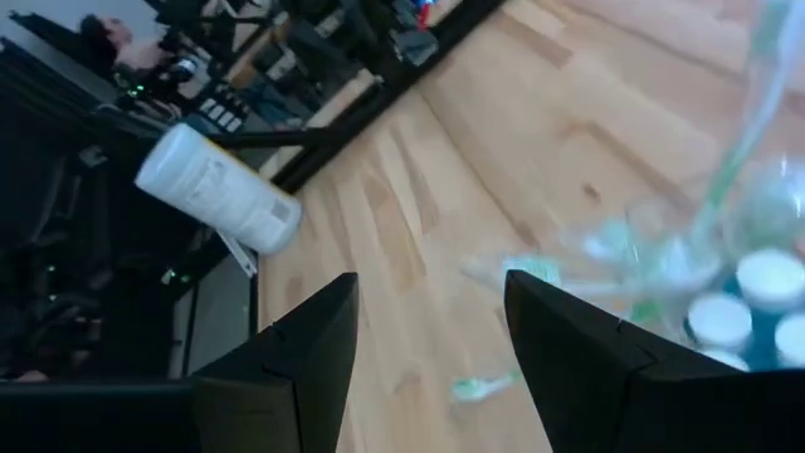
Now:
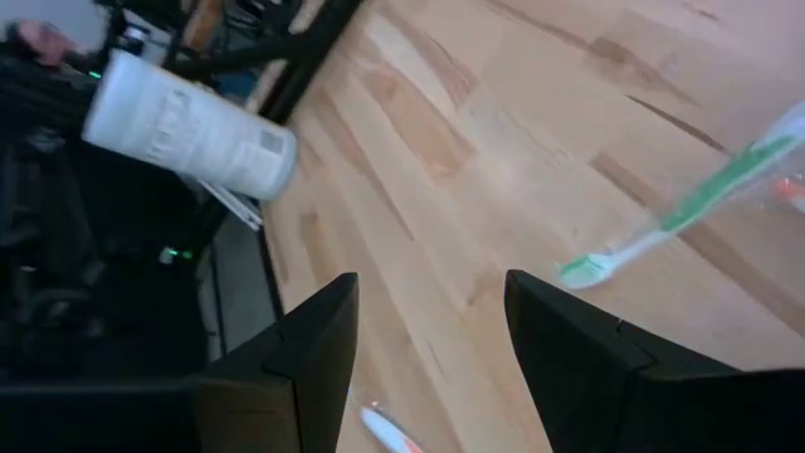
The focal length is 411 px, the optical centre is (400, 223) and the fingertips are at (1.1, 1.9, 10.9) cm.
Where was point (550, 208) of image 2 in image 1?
[462, 336]
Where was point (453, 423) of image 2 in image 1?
out of view
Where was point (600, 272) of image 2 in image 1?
[478, 392]
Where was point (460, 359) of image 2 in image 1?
[378, 431]
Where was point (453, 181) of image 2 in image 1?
[407, 291]
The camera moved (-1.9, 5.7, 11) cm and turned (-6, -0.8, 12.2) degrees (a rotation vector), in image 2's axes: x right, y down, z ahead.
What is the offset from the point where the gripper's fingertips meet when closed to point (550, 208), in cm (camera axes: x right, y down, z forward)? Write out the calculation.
In image 1: (462, 336)
Lens distortion: small
Corrected for the turn = (462, 336) rotated by (6, 0.8, -12.2) degrees = (484, 276)
Shift in y = 276 − 208 = 68 px
Pixels from centre = 276 − 223 = 53 px
Depth = (focal length × move down − pixels from centre × move ahead) / shift = (411 × 5.7 − 53 × 11) / 68 = (2342.7 − 583) / 68 = 1759.7 / 68 = 25.9 cm
Right of the camera = (x − centre x) × depth / focal length = (550 − 400) × 25.9 / 411 = 9.5 cm
Down from the camera = (y − centre y) × depth / focal length = (208 − 223) × 25.9 / 411 = -0.9 cm
From the fingertips = (right, down, depth) − fingertips = (9.5, -0.9, 25.9) − (1.1, 1.9, 10.9) = (8.4, -2.8, 15.0) cm
Between the fingers? no
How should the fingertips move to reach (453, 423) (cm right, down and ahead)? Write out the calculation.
In image 1: out of view, so can't triangulate
Depth ≈ 26.9 cm
Right of the camera = (x − centre x) × depth / focal length = (453 − 400) × 26.9 / 411 = 3.5 cm
Down from the camera = (y − centre y) × depth / focal length = (423 − 223) × 26.9 / 411 = 13.1 cm
From the fingertips = (right, down, depth) − fingertips = (3.5, 13.1, 26.9) − (1.1, 1.9, 10.9) = (2.4, 11.2, 16.0) cm
Between the fingers? no
